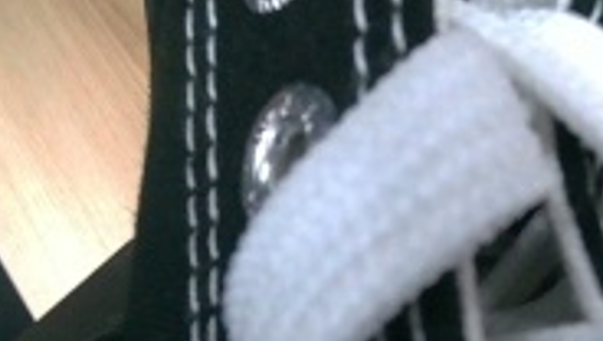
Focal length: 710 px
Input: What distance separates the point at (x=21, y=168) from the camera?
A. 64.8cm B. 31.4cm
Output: B
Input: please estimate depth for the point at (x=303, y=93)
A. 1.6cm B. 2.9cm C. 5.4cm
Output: C
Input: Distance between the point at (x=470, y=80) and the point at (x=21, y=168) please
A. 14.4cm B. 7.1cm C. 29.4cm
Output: C
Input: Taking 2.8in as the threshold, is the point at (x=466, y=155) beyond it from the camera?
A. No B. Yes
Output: A
